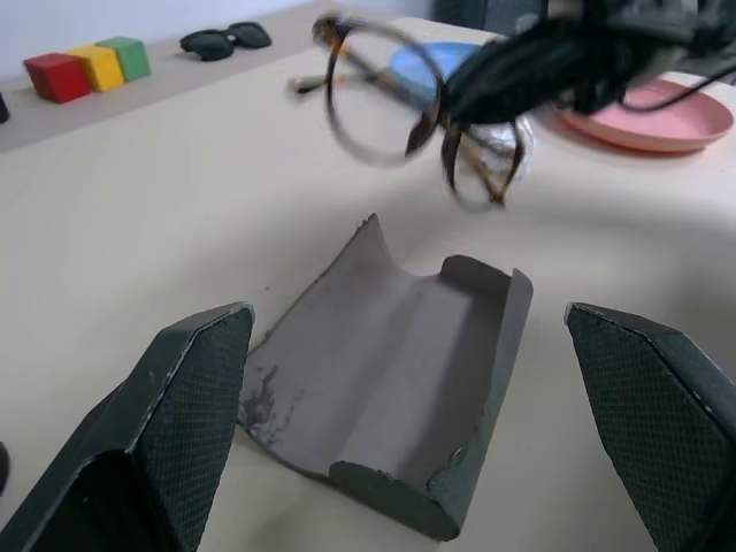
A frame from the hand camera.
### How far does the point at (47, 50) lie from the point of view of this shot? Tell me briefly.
About 22.1 inches from the camera.

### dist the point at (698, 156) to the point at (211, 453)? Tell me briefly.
Around 21.6 inches, point to point.

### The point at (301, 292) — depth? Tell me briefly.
About 11.0 inches.

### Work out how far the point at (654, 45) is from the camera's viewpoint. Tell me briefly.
Looks like 7.4 inches.

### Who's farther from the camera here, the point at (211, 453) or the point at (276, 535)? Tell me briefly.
The point at (276, 535) is the more distant one.

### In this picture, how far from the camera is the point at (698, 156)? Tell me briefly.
Its depth is about 18.0 inches.

